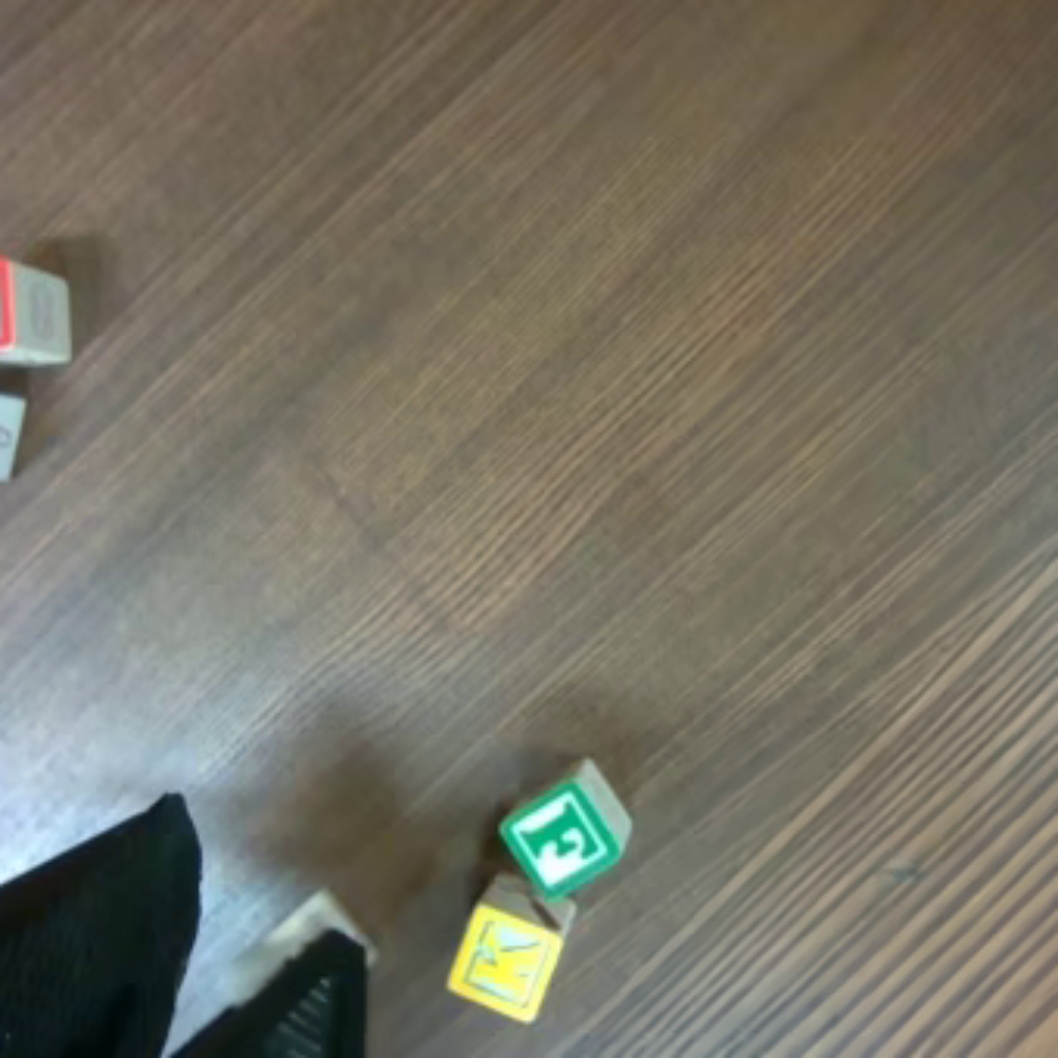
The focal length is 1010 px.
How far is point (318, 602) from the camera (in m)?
0.352
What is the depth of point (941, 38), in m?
0.344
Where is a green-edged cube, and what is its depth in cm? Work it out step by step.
Location: (564, 829)
Opposite edges: (542, 792), (597, 874)
Size in pixels = √((597 - 542)² + (874 - 792)²) = 99 px
Physical size ≈ 3.1 cm
Distance from the camera = focal length · physical size / size in pixels = 1010 · 3.1 / 99 = 31.6 cm
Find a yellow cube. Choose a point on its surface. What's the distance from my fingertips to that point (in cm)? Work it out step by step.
Where the fingertips would meet: pixel (682, 866), depth ≈ 9.5 cm
Yellow cube: pixel (518, 928), depth ≈ 31.5 cm
Ahead = object depth - fingertip depth = 31.5 - 9.5 = 22.0 cm
Right of the fingertips ≈ -5.2 cm
Down from the fingertips ≈ 10.1 cm
Straight-line distance = √(ahead² + right² + down²) = √(22.0² + (-5.2)² + 10.1²) = 24.8 cm
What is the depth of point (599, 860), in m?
0.315
